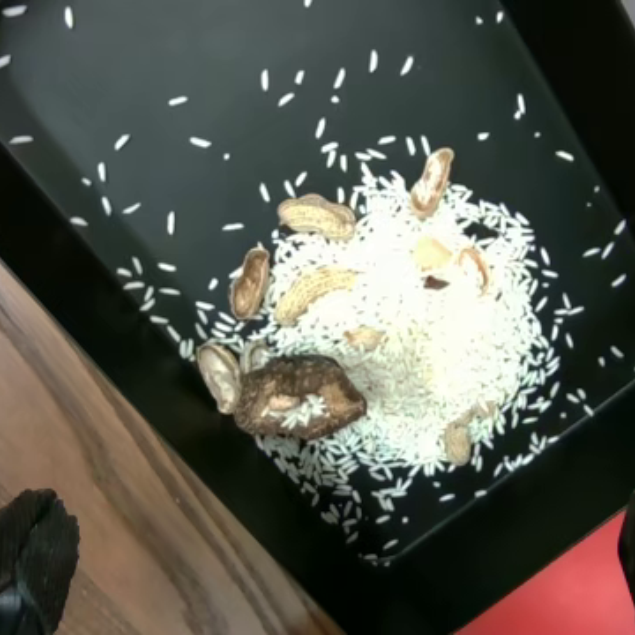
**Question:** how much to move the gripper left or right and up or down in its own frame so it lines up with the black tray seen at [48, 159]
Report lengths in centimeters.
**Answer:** left by 9.9 cm, up by 3.7 cm

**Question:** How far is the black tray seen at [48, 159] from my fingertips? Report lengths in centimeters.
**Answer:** 16.2 cm

